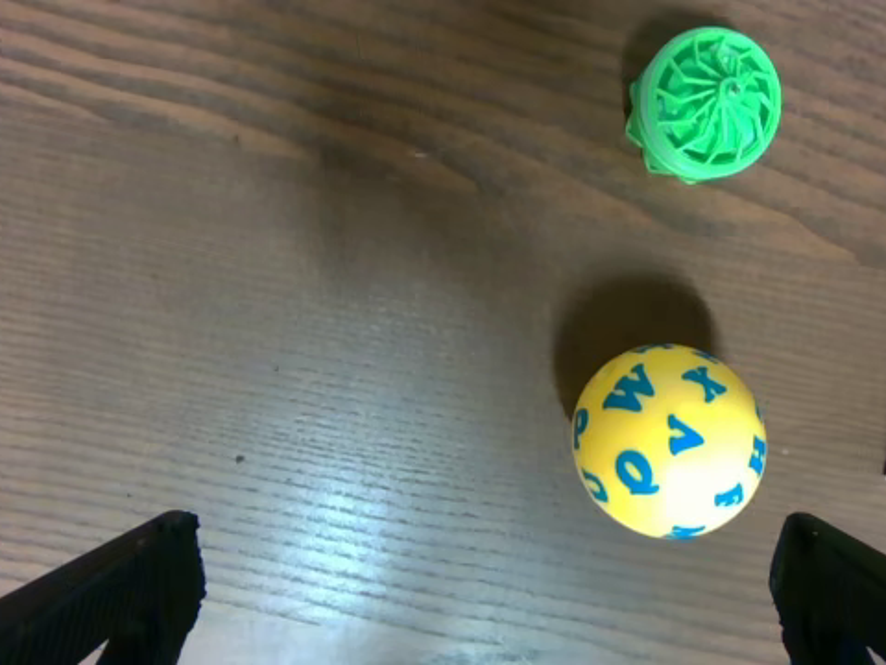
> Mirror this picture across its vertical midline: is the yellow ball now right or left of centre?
left
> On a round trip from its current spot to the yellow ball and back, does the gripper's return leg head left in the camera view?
yes
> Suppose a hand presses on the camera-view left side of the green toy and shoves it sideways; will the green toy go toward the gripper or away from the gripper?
away from the gripper
